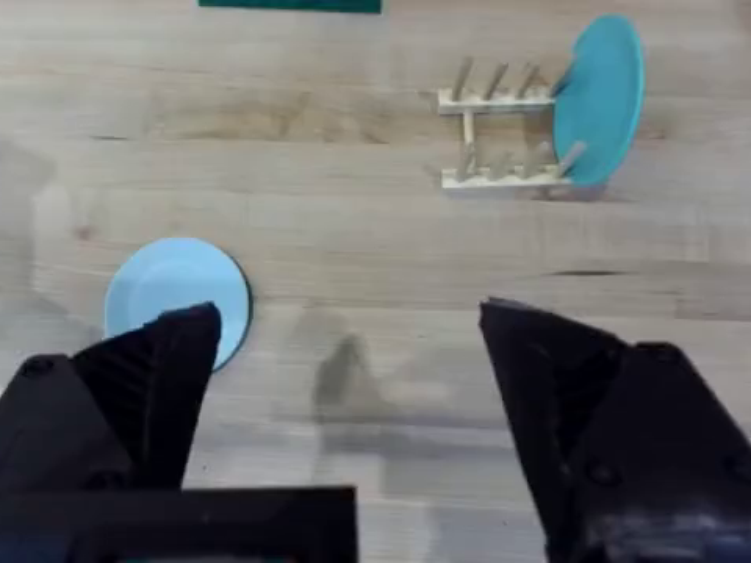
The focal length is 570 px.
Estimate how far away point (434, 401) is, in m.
0.432
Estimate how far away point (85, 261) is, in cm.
46.4
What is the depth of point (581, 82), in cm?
42.1
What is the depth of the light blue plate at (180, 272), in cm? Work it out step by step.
Actual span ≈ 11.5 cm
Edge pixels: (115, 276), (251, 318)
Span in pixels = √((251 - 115)² + (318 - 276)²) = 142 px
Distance from the camera = focal length × actual span / span in pixels = 570 × 11.5 / 142 = 46.2 cm
